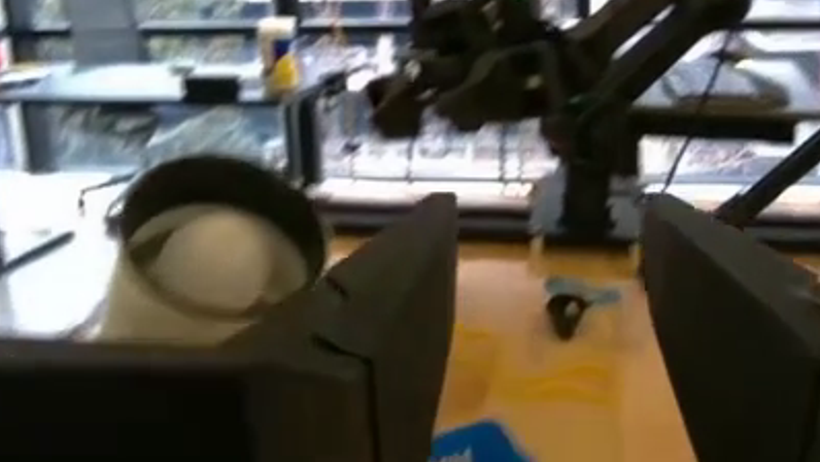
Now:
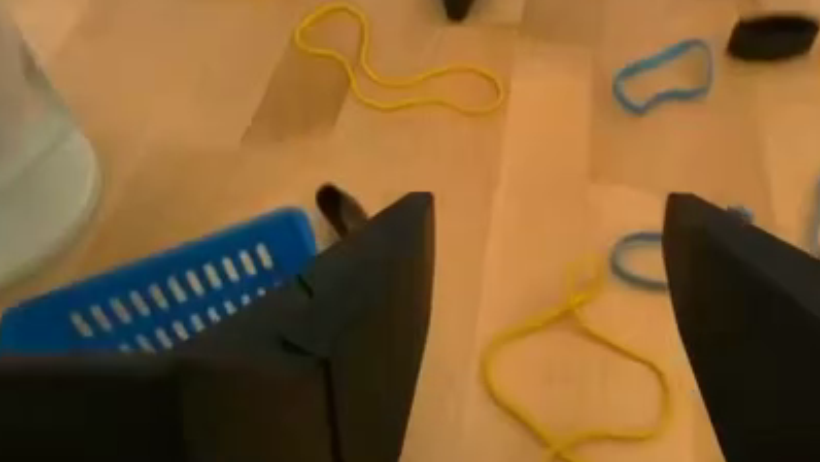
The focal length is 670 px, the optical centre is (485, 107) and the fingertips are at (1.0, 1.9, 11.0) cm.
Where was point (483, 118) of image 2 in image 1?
[602, 402]
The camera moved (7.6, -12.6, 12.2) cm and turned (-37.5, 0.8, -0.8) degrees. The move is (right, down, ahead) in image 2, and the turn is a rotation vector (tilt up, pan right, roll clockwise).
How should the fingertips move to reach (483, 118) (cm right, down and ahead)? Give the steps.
Same point in image 1: (602, 402)
Lens distortion: small
Corrected for the turn = (602, 402) rotated by (37.5, -0.8, 0.8) degrees = (585, -55)
Shift in y = -55 − 118 = -173 px
Pixels from centre = -55 − 107 = -162 px
Depth = (focal length × move down − pixels from centre × move ahead) ÷ shift = (670 × (-12.6) − (-162) × 12.2) ÷ (-173) = (-8442 − (-1976.4)) ÷ (-173) = -6465.6 ÷ (-173) = 37.4 cm
Right of the camera = (x − centre x) × depth ÷ focal length = (483 − 485) × 37.4 ÷ 670 = -0.1 cm
Down from the camera = (y − centre y) × depth ÷ focal length = (118 − 107) × 37.4 ÷ 670 = 0.6 cm
From the fingertips = (right, down, depth) − fingertips = (-0.1, 0.6, 37.4) − (1.0, 1.9, 11.0) = (-1.1, -1.3, 26.4) cm
Between the fingers? no
